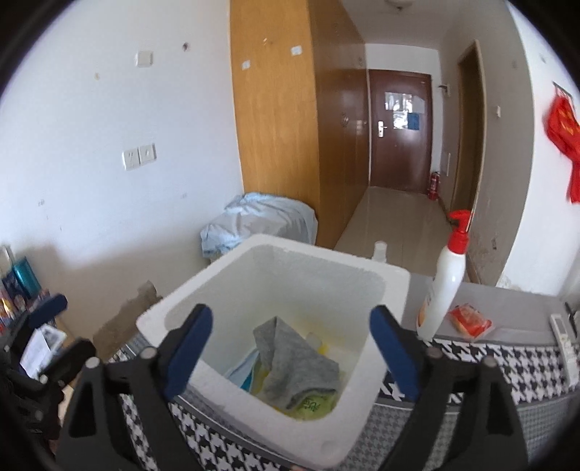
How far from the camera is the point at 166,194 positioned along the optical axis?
102.2 centimetres

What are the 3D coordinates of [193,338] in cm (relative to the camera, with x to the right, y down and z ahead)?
(-4.1, 3.9, 8.2)

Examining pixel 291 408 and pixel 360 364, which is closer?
pixel 360 364

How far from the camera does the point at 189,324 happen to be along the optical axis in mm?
85

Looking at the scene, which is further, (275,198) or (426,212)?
(426,212)

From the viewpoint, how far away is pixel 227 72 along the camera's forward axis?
1111 mm

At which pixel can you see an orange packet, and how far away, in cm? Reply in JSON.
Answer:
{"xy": [469, 319], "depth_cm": 26.6}

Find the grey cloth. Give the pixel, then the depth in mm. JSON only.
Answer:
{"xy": [294, 362], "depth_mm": 195}

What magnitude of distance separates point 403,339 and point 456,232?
0.733ft

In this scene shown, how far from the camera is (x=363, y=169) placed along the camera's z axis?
9.193ft

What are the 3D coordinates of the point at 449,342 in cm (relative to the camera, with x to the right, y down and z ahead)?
(25.4, 15.3, 26.3)

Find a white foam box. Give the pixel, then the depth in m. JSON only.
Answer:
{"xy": [276, 261], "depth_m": 0.242}

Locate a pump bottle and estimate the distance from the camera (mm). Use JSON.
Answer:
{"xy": [444, 279], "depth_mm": 231}

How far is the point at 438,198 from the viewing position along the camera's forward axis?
283.6 cm

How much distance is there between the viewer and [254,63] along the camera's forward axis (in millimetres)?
1055

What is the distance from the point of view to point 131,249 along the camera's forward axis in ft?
2.911

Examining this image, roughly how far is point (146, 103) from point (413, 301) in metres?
1.283

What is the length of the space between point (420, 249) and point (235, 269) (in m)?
2.060

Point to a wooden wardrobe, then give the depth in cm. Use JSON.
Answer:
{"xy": [290, 127], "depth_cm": 121.9}

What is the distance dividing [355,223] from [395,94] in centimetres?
234.8

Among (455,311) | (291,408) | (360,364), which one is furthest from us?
(455,311)

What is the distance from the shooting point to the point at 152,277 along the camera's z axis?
1027 millimetres
